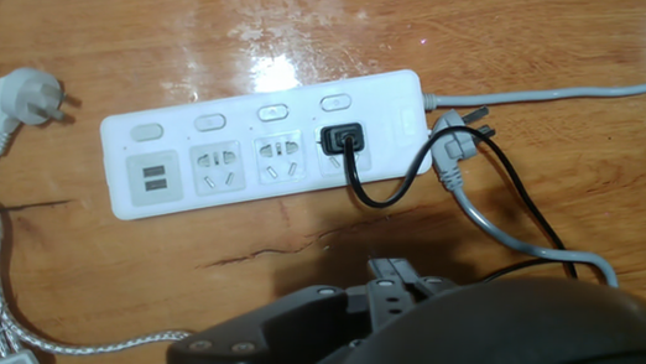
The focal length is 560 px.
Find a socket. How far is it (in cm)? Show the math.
Location: (215, 159)
Edges: (193, 172), (242, 164)
Size in the image = √((242 - 193)² + (172 - 164)²) = 50 px
Physical size ≈ 3.2 cm
Depth = focal length · physical size / size in the image = 560 · 3.2 / 50 = 35.8 cm
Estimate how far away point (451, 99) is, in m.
0.389
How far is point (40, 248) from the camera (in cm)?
39.9
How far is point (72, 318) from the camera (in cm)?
39.8
